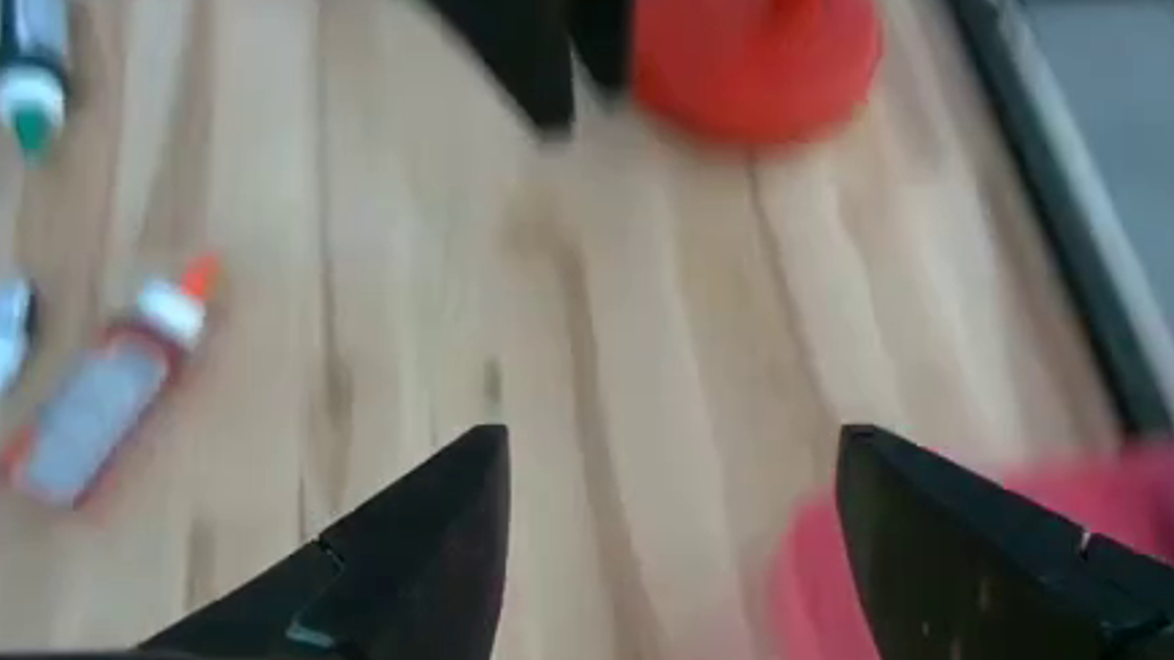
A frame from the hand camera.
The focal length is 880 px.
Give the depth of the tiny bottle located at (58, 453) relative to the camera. 33 cm
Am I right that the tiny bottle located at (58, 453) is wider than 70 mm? no
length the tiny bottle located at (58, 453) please 11 cm
